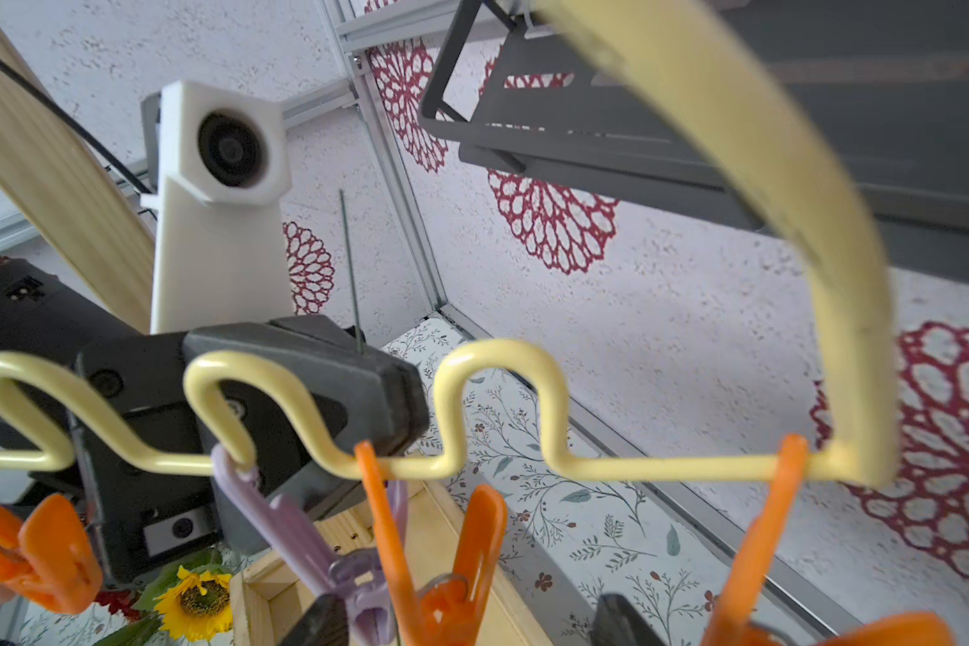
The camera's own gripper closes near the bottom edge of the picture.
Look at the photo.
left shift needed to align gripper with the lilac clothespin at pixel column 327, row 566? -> yes
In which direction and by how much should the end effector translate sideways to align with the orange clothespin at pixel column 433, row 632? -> 0.009m to the left
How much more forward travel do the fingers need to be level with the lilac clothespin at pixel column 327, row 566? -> approx. 0.020m
